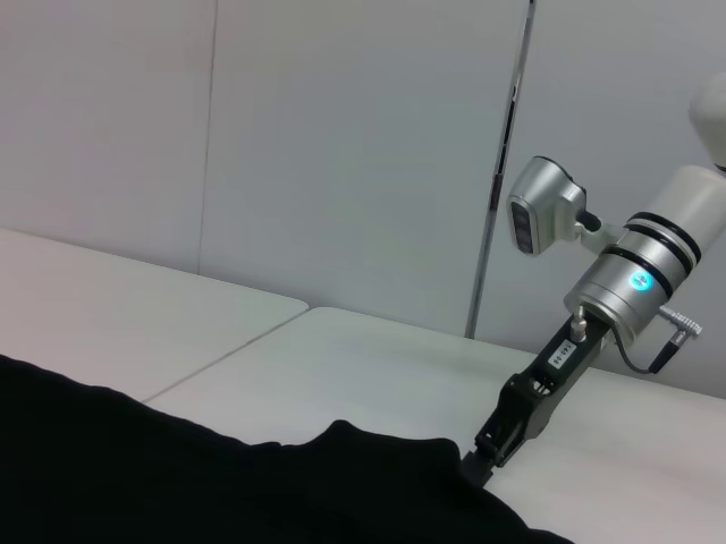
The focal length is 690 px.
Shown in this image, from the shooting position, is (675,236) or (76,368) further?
(76,368)

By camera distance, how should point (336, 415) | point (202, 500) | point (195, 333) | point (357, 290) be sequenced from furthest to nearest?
1. point (357, 290)
2. point (195, 333)
3. point (336, 415)
4. point (202, 500)

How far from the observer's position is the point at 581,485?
1.731 feet

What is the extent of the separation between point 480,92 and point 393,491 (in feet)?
1.607

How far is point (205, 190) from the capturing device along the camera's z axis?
3.018 feet

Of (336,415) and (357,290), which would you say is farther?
(357,290)

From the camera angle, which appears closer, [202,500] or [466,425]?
[202,500]

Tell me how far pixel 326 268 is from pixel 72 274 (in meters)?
0.313

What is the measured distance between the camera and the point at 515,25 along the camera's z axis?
76.2 centimetres

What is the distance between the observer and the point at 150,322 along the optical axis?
29.16 inches

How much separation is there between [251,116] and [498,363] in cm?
43.2

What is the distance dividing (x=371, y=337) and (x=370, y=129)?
0.251 meters

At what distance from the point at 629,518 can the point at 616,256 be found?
0.606 feet

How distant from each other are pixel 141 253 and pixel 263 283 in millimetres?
189

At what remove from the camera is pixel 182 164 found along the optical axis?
0.922 meters

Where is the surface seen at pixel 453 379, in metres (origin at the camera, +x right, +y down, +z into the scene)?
(0.099, 0.105, 0.703)

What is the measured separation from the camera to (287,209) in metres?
0.889

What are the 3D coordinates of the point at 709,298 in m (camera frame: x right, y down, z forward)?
(0.388, 0.025, 0.766)

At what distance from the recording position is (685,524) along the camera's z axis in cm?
49.3

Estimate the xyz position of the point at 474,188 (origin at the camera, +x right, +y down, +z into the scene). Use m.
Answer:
(0.140, -0.103, 0.811)

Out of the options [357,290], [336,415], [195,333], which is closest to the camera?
[336,415]

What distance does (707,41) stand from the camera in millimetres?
712

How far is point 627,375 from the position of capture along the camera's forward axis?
795 mm
